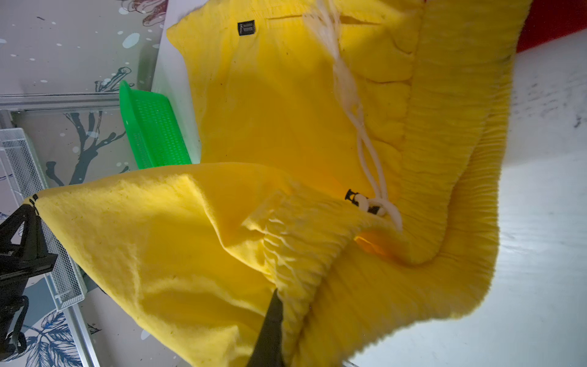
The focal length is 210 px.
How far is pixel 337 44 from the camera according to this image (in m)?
0.171

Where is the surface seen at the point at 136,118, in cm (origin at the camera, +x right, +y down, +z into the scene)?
(-39.1, -14.6, 51.4)

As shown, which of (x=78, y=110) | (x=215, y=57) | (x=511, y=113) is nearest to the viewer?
(x=511, y=113)

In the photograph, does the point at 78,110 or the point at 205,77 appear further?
the point at 78,110

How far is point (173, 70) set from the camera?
51.5 cm

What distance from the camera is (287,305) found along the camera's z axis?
0.246ft

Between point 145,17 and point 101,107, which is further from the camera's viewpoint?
point 101,107

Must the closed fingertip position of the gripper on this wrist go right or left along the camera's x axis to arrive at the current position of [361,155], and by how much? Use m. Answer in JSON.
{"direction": "right", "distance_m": 0.068}

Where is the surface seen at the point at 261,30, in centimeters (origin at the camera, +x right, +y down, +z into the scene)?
(-3.7, -17.2, 25.1)

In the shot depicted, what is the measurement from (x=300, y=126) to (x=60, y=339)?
876 millimetres

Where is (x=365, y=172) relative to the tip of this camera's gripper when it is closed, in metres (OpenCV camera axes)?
(0.072, -0.058, 0.105)

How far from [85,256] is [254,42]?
0.276 metres

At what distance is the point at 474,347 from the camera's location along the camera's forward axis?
0.189 meters

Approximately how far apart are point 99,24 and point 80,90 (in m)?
0.289

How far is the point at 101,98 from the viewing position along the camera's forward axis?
0.700m

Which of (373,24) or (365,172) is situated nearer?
(373,24)

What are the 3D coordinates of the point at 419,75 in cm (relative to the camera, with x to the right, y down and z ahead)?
(8.9, -6.9, 14.4)

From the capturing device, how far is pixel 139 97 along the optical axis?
536 millimetres

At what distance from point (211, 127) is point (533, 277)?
1.505ft

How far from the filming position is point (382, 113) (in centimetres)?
17.3

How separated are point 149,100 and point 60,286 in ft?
1.766

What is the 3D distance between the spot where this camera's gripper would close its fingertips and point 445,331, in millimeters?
209

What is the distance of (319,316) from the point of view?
77 mm

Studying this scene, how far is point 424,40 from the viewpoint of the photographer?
0.445ft

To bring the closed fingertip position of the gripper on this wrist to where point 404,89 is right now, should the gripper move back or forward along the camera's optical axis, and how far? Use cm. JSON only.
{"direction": "forward", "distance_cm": 6.1}

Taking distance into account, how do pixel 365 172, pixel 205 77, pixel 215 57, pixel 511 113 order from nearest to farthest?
pixel 511 113
pixel 365 172
pixel 215 57
pixel 205 77

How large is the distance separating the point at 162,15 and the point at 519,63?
2.225 feet
